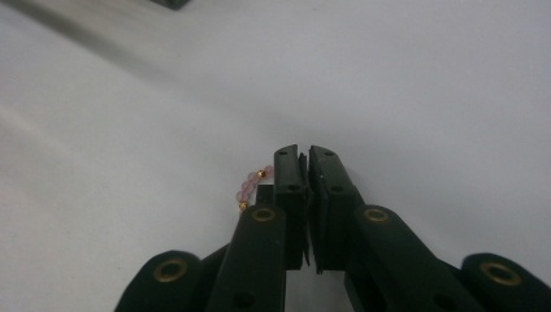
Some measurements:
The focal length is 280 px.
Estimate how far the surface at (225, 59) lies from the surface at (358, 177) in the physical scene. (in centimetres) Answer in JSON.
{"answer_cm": 8.8}
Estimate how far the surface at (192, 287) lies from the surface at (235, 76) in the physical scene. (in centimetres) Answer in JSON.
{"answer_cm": 11.0}
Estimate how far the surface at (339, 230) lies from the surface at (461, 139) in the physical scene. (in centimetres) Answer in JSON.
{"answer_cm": 8.6}
